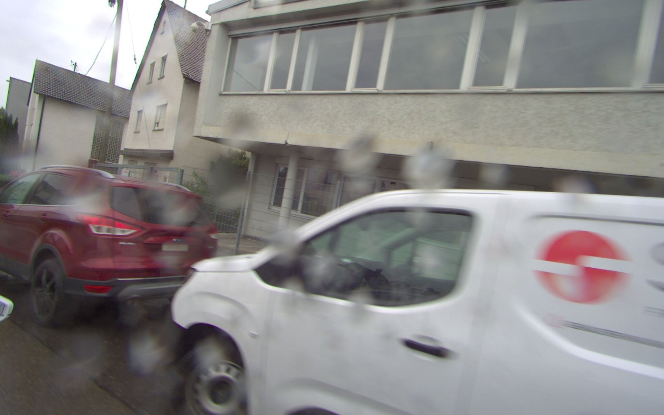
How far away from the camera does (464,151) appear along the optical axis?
6.87m

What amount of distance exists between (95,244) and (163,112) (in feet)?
56.6

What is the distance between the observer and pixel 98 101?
28.4 metres

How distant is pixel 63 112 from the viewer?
2629cm

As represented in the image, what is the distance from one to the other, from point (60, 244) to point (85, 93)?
32496mm

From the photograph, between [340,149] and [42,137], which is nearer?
[340,149]

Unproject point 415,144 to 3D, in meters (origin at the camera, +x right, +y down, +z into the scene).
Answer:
(1.79, -1.52, 7.40)

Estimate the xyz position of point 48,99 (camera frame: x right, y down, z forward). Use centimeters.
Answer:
(-2141, -851, 2561)

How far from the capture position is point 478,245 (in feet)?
4.79

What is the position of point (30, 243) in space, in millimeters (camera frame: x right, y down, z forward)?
(-3460, 298, 3896)

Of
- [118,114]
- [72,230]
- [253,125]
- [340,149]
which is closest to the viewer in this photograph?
[72,230]

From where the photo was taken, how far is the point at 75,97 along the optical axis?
27.2 meters

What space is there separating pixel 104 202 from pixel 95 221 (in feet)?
0.79

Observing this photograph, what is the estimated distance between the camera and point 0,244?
4.29 m

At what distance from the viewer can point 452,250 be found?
1.61 m

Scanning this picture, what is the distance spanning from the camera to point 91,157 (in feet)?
91.9

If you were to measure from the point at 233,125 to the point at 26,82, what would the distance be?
4071cm

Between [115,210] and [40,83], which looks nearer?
[115,210]

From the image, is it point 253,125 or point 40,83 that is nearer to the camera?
point 253,125

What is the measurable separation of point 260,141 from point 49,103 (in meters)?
25.8

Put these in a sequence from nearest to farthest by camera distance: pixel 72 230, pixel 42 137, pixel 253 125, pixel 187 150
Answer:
1. pixel 72 230
2. pixel 253 125
3. pixel 187 150
4. pixel 42 137

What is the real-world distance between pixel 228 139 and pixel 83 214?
7239 mm

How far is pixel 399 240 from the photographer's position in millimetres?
1745
